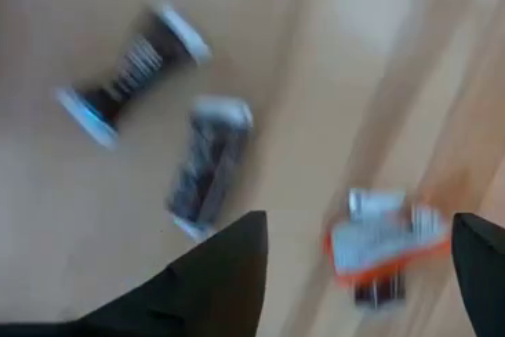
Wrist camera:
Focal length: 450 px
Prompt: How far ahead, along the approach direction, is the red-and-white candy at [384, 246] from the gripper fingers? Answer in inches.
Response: That'd be 4.6 in.

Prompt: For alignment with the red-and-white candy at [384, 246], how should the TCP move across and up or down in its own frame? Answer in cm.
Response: It's 2.4 cm to the right and 7.6 cm down.

